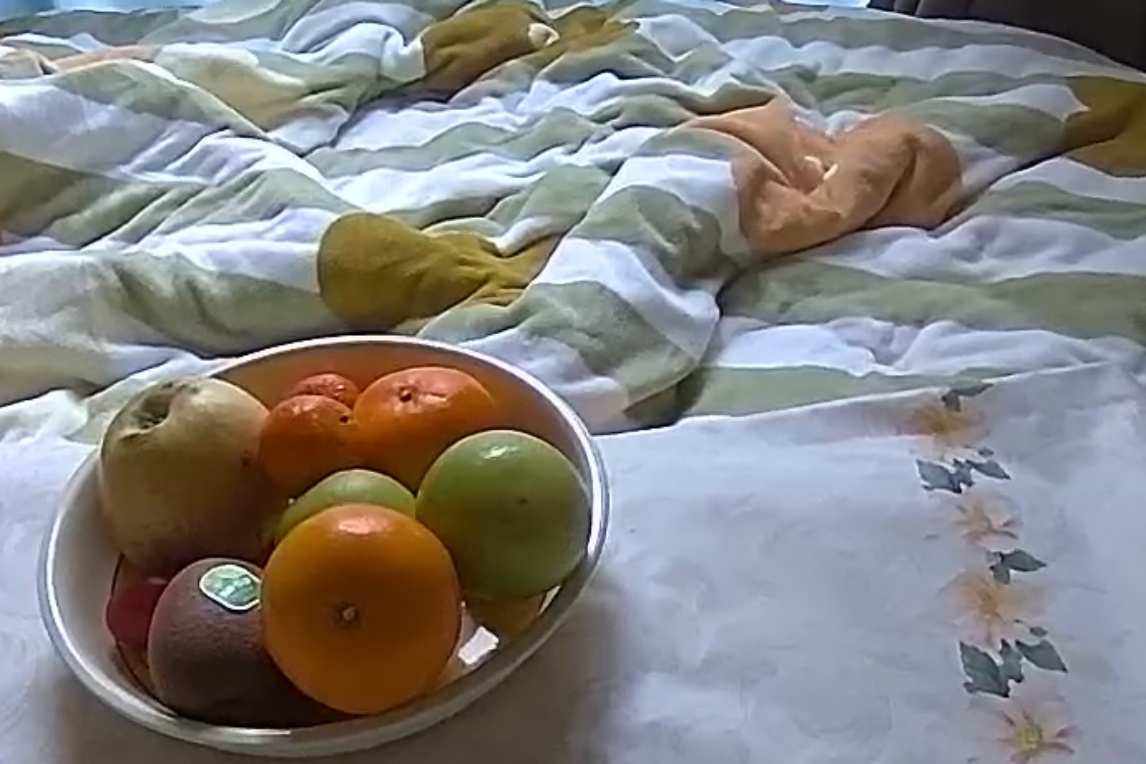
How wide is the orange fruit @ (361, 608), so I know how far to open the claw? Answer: About 5.7 cm, judging by the image.
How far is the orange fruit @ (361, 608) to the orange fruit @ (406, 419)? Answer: That's roughly 10.7 cm.
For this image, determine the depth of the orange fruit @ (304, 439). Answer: Close to 39.2 cm.
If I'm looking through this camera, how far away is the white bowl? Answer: It's 40.2 cm away.
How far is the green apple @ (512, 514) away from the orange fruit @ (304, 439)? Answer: Somewhere around 8.0 cm.
